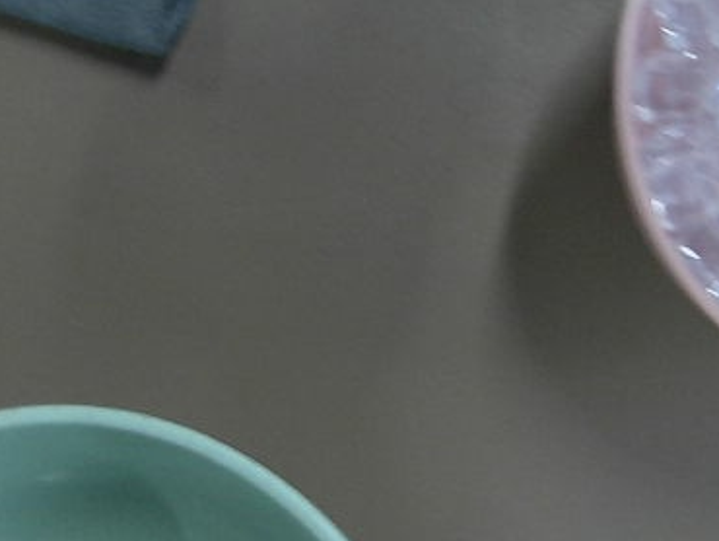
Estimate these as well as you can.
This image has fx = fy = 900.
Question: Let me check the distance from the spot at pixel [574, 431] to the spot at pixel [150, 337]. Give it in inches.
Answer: 6.7 in

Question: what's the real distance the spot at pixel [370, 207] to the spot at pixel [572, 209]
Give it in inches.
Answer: 3.1 in

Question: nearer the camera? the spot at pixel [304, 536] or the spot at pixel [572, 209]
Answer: The spot at pixel [304, 536]

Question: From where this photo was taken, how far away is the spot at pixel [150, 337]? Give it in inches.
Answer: 14.1 in

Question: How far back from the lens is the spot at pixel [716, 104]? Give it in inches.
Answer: 11.5 in

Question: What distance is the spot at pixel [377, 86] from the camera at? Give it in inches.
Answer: 14.0 in

